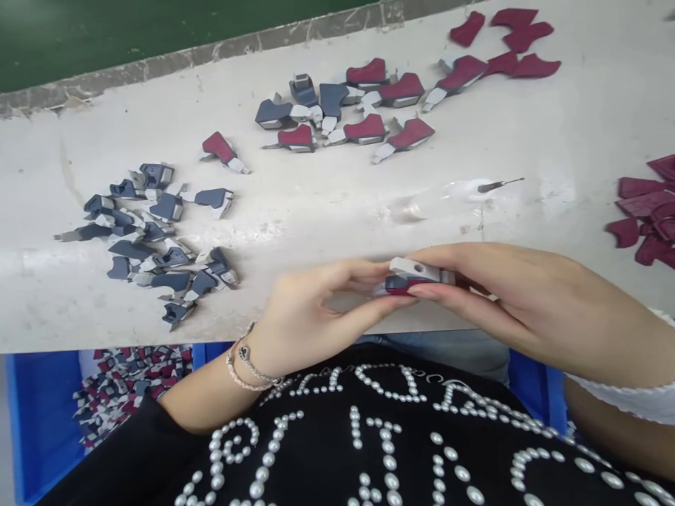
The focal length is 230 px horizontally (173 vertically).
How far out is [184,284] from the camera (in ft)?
0.782

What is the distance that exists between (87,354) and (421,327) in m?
0.785

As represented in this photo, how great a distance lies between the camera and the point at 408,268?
0.500 feet

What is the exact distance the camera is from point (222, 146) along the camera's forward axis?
21.9cm

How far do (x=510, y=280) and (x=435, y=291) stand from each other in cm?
3.5

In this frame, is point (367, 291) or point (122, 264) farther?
point (122, 264)

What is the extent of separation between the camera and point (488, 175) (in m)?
0.246

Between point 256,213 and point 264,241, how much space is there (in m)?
0.043

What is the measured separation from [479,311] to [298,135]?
241 mm

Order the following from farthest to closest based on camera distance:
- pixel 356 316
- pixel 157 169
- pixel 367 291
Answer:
pixel 157 169 > pixel 367 291 > pixel 356 316

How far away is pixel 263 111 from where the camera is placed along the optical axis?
8.32 inches

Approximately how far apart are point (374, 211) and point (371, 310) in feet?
0.452

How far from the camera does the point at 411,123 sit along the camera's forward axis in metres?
0.219

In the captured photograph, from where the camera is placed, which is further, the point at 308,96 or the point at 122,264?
the point at 122,264

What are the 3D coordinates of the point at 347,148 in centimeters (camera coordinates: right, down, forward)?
(0.9, -14.1, 23.6)

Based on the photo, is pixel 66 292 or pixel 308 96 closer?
pixel 308 96

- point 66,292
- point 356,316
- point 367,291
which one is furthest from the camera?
point 66,292

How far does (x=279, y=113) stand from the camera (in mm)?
210

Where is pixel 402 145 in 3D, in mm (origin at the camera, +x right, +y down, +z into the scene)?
(59, -133, 223)

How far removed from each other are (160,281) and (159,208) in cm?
10.7

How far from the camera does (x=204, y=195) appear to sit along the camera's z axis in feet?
0.739

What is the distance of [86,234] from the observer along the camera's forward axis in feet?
0.698

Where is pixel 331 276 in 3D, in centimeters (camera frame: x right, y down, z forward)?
(-0.5, 2.0, 14.9)
